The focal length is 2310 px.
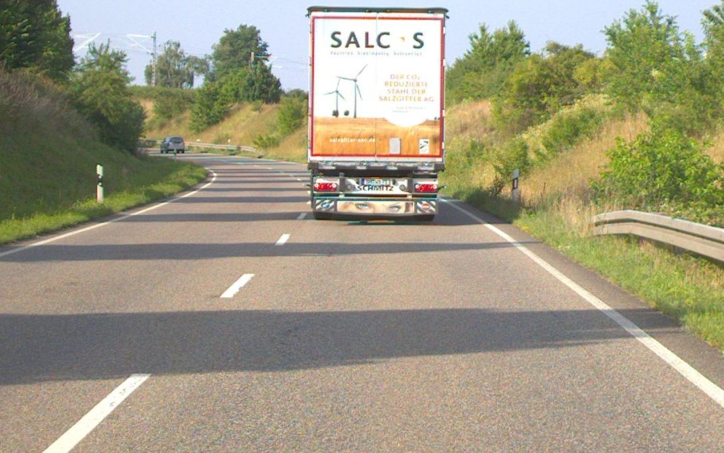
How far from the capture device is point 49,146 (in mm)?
67503

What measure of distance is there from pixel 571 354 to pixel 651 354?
1.90 feet

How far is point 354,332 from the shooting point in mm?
18354

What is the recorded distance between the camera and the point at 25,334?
59.2ft

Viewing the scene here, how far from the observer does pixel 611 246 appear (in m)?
30.1

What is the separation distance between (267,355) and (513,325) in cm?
323

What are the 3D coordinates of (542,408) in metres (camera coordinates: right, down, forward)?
(1.04, 1.04, 13.29)

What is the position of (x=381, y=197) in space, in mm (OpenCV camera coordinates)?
(361, -514, 42184)

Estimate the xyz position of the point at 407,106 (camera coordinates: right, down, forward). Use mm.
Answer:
(833, -2184, 42110)

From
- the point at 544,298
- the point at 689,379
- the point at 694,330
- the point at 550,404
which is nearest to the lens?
the point at 550,404

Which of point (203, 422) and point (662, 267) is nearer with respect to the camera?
point (203, 422)

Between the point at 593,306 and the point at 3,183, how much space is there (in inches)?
1274

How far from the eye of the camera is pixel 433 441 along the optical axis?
1175 centimetres

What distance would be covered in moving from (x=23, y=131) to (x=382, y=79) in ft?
87.2

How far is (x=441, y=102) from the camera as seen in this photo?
138ft

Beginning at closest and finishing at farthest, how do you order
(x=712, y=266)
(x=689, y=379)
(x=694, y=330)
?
1. (x=689, y=379)
2. (x=694, y=330)
3. (x=712, y=266)

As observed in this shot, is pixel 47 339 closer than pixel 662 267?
Yes

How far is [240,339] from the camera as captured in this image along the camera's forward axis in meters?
17.5

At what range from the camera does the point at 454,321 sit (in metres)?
19.4

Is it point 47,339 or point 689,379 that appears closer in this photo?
point 689,379

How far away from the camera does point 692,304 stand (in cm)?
2044

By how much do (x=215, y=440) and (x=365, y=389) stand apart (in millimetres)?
2599

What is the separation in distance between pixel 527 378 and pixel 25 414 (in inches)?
145
